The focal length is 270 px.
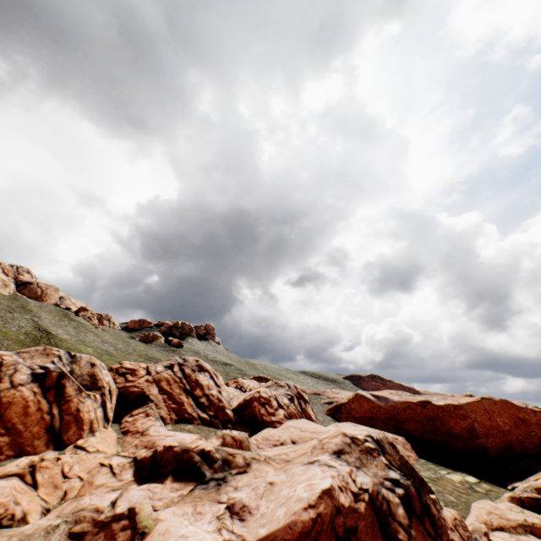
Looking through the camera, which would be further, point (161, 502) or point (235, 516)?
point (161, 502)

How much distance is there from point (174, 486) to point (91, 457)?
6587mm

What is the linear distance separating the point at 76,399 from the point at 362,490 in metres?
22.8

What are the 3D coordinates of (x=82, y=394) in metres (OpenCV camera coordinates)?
(-16.34, 10.76, 23.50)

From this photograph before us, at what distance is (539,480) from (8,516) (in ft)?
145

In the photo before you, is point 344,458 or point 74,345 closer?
point 344,458

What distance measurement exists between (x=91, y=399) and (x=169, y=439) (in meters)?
8.12

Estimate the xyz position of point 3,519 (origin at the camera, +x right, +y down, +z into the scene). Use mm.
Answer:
(-12771, 11921, 12953)

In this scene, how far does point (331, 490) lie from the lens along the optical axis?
13.5 metres

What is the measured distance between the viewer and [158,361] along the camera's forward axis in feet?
196

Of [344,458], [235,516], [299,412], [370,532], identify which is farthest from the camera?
[299,412]

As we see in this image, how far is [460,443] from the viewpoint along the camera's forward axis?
143ft

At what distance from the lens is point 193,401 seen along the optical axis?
109 ft

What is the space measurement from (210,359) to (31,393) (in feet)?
186

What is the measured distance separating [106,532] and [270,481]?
891 cm

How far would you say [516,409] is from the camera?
44.7 m

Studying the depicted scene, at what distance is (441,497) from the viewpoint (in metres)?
27.0

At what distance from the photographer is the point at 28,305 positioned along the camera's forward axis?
61031 mm

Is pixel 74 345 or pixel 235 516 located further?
pixel 74 345

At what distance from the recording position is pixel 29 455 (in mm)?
18766

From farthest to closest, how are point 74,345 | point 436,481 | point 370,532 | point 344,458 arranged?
1. point 74,345
2. point 436,481
3. point 344,458
4. point 370,532

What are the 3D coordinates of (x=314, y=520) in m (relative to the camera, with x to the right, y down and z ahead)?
(1.96, 11.05, 11.97)

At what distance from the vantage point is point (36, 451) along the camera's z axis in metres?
19.2
